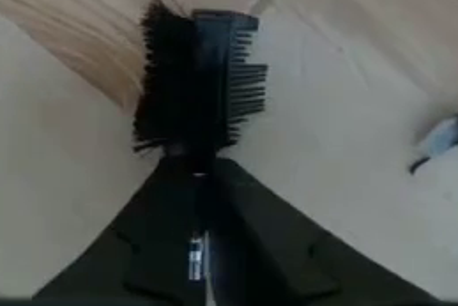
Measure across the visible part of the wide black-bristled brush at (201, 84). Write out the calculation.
Real size ≈ 2.8 cm
Endpoints: (195, 168), (207, 11)
Apparent size = √((207 - 195)² + (168 - 11)²) = 157 px
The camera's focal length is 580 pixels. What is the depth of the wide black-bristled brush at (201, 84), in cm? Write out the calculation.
Distance from the camera = focal length · real size / apparent size = 580 · 2.8 / 157 = 10.3 cm
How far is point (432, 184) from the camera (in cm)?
10.8
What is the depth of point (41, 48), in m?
0.10
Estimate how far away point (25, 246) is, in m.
0.11
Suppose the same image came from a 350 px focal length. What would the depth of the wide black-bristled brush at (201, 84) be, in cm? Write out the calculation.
Distance from the camera = focal length · real size / apparent size = 350 · 2.8 / 157 = 6.2 cm
